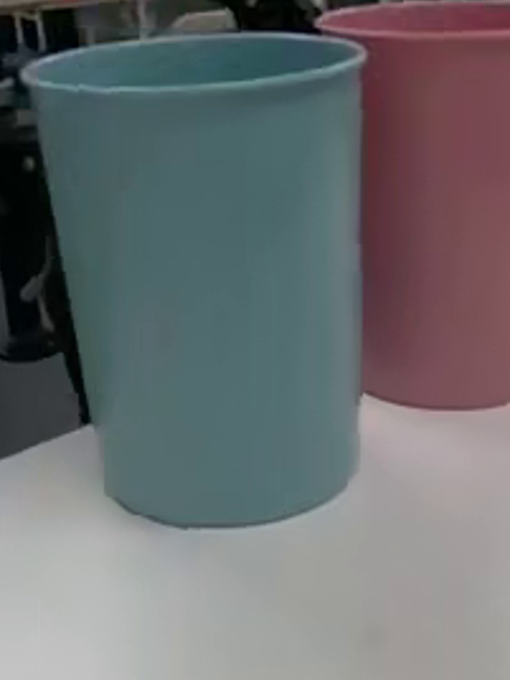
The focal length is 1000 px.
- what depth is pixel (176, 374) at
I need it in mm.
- 479 mm
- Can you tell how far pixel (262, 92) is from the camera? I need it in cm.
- 42.8 cm
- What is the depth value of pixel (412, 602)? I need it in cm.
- 44.7 cm
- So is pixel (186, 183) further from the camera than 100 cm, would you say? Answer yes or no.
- no
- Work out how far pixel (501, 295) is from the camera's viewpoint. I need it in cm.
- 58.7 cm
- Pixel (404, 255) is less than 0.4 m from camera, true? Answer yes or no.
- no
